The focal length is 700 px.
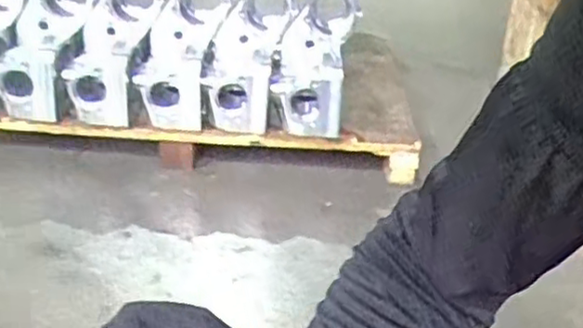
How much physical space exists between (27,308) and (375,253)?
974 mm

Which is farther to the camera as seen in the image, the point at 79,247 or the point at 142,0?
the point at 142,0

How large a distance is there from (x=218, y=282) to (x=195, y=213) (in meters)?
0.270

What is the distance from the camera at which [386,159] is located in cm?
169.3

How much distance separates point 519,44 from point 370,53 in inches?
22.03

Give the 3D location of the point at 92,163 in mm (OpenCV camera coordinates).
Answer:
(-473, -2, 1698)

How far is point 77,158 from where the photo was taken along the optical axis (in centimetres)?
170.2

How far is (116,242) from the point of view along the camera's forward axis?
4.746ft

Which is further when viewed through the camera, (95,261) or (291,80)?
(291,80)

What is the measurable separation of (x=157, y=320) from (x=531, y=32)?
1774mm

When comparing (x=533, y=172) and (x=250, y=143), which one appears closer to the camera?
(x=533, y=172)

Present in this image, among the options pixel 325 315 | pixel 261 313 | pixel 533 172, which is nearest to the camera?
pixel 533 172

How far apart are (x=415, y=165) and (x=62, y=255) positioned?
825 millimetres

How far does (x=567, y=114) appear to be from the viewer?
12.33 inches

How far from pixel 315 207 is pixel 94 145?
21.66 inches

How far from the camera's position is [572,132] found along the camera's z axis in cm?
31.3

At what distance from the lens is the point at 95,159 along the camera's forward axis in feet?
5.539

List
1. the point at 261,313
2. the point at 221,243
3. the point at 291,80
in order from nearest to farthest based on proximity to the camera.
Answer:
1. the point at 261,313
2. the point at 221,243
3. the point at 291,80

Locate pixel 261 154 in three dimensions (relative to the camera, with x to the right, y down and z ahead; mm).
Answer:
(-73, -22, 1719)

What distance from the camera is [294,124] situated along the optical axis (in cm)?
167.7

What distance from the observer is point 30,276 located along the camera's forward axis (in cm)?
131.7

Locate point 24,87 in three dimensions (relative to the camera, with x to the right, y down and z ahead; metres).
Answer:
(-0.625, -0.178, 1.686)

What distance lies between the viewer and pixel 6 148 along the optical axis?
5.608ft
